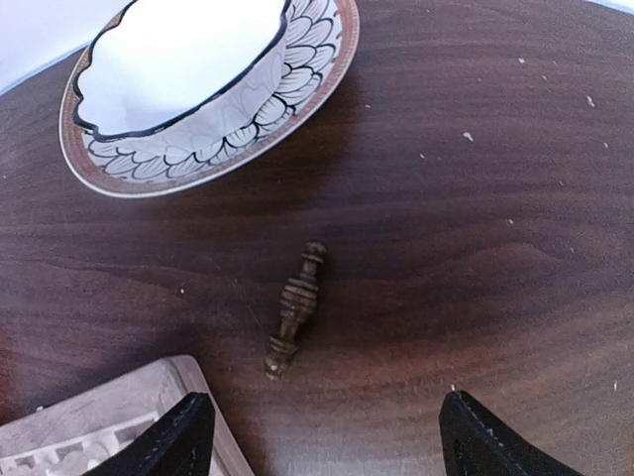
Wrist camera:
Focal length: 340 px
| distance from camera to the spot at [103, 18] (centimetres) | 24 |
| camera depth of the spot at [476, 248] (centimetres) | 16 |
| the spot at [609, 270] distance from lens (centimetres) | 15 |
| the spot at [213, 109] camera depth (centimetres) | 14 |
